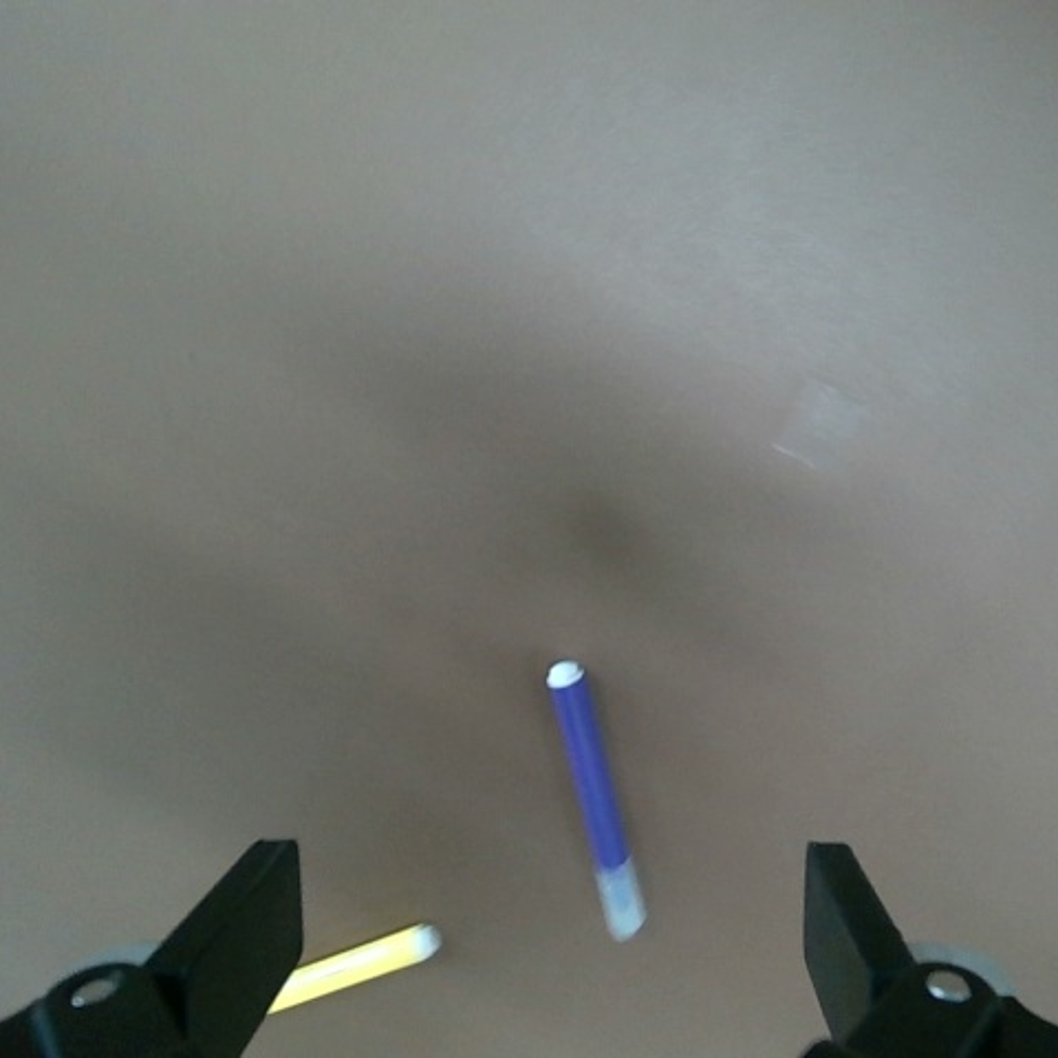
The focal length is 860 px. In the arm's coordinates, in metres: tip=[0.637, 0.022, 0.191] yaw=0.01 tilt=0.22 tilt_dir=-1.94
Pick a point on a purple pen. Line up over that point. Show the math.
Purple pen: pixel (624, 909)
Spot straight below the gripper: (621, 552)
Gap right in the image ≈ -0.002 m
Gap up in the image ≈ -0.172 m
Image right, in the arm's axes = (cos(yaw), sin(yaw)) = (cos(0.01), sin(0.01)) = (1.000, 0.010)
Image up, in the arm's axes = (-sin(yaw), cos(yaw)) = (-0.010, 1.000)
Move = gap right × image right + gap up × image up = -0.002 × (1.000, 0.010) + (-0.172) × (-0.010, 1.000) = (0.000, -0.172) m
Goal = tip + move = (0.637, 0.022) + (0.000, -0.172) = (0.637, -0.150) m
Length of the move = √(0.000² + (-0.172)²) = 0.172 m
Lined up to begin with (within 0.02 m)? 0.172 ≥ 0.02, so no
